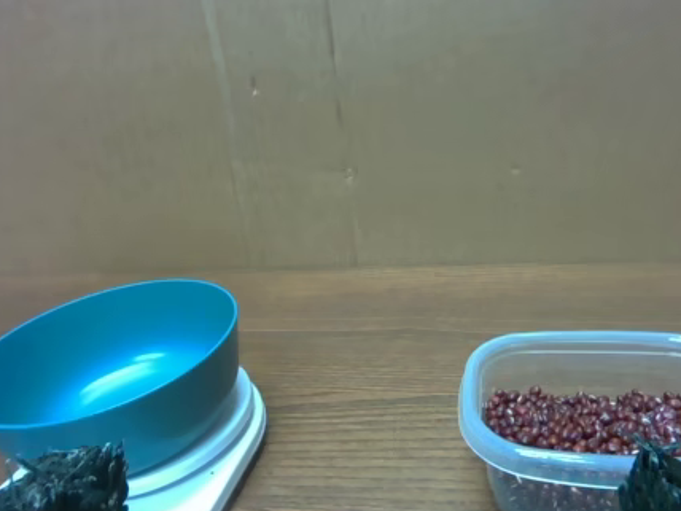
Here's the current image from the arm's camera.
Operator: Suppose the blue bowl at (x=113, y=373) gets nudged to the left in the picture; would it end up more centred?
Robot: no
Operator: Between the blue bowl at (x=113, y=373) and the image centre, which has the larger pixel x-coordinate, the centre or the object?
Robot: the centre
